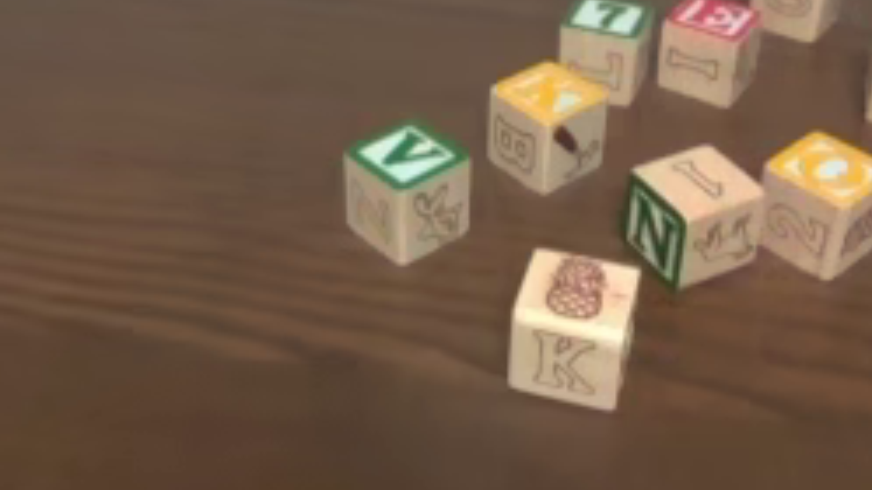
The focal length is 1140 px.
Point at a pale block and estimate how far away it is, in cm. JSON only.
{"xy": [695, 201], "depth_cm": 34.1}
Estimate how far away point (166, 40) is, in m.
0.496
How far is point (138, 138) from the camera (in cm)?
43.3
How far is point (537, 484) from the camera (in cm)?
29.3
